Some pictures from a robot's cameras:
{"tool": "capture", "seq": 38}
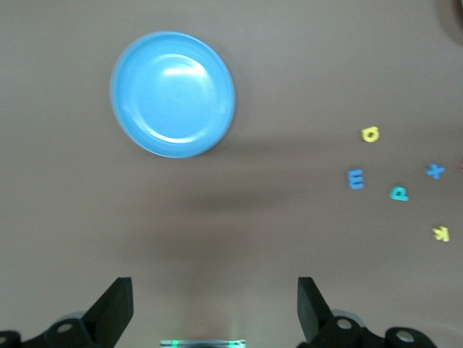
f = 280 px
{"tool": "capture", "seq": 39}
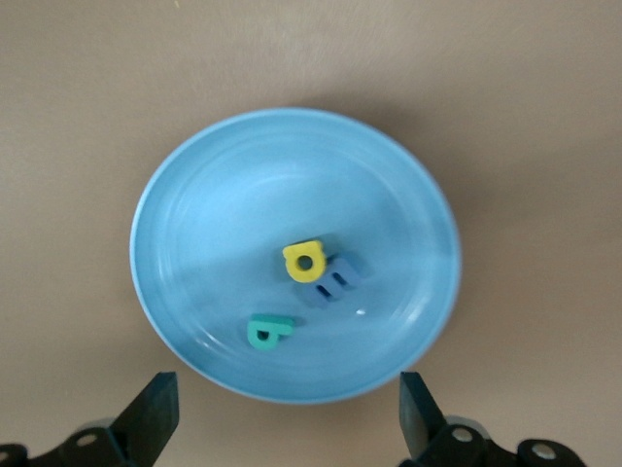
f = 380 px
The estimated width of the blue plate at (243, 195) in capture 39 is 195 mm.
